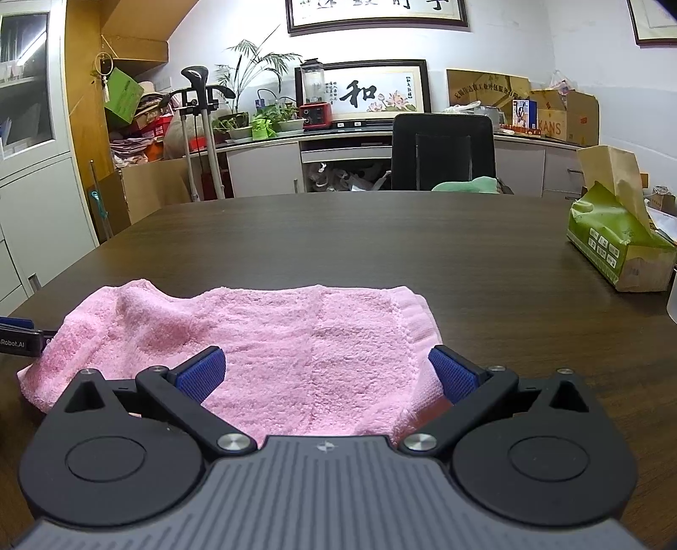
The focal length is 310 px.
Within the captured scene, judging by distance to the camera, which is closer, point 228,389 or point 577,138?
point 228,389

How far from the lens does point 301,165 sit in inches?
61.20

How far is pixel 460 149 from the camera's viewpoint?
117.7 centimetres

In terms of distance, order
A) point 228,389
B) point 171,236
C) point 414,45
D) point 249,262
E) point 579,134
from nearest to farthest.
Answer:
point 228,389 < point 249,262 < point 171,236 < point 579,134 < point 414,45

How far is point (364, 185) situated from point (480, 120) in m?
0.742

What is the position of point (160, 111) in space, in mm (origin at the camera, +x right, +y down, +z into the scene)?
(-1239, -1210, 1826)

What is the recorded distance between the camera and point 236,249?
38.9 cm

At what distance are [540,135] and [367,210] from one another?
1518 millimetres

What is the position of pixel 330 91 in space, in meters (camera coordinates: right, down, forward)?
(0.000, -1.227, 1.831)

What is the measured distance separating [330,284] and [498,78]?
2099mm

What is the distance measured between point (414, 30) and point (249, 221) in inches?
77.08

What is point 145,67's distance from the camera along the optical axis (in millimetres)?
1734

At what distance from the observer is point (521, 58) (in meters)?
1.426

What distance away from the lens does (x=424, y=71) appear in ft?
5.420

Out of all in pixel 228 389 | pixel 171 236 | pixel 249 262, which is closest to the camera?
pixel 228 389

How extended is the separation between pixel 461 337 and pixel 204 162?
72.83 inches

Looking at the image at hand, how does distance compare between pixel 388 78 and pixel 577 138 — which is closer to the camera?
pixel 577 138

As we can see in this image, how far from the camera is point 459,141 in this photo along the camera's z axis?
46.03 inches

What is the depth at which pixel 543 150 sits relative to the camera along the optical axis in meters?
1.234

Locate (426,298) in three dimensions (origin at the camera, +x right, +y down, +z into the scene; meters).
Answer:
(0.081, 0.018, 0.259)

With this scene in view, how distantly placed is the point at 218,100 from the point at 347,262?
4.813 ft

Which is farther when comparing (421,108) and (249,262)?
(421,108)

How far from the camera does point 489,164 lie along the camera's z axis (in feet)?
3.750
